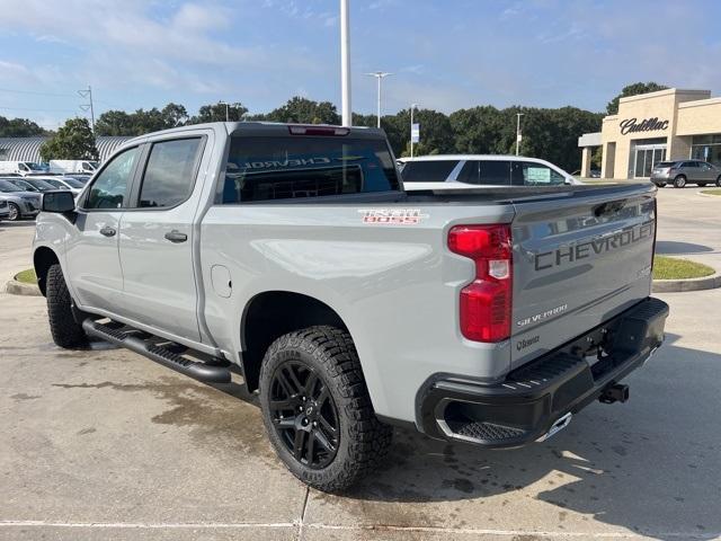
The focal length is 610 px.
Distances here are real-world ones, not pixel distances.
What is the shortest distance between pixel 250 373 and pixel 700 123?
48.4m

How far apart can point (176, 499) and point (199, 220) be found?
5.15 feet

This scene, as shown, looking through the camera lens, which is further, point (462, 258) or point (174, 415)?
point (174, 415)

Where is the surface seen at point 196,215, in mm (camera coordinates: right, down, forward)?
(-988, -329, 3672)

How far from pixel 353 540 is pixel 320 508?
33 centimetres

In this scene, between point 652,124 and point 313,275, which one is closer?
point 313,275

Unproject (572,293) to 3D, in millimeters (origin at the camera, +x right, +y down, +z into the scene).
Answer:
(1008, 110, 2891)

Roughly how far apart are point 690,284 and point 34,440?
748 centimetres

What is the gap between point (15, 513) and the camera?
3148 mm

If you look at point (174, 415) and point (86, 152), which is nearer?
point (174, 415)

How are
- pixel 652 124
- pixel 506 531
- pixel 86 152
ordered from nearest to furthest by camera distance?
pixel 506 531 → pixel 652 124 → pixel 86 152

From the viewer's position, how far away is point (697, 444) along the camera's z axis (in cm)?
378

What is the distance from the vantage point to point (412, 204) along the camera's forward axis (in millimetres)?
2684

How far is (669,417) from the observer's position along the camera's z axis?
164 inches

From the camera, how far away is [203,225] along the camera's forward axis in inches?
141

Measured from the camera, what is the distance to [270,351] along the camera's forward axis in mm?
3328

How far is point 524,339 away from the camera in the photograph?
262 centimetres

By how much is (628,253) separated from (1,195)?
2308 cm

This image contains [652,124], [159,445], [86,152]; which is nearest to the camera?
[159,445]

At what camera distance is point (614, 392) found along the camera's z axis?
10.4ft

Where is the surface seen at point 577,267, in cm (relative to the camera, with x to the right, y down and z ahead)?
(103, -1, 288)

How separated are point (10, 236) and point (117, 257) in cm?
1514

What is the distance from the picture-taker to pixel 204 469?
3.59 meters
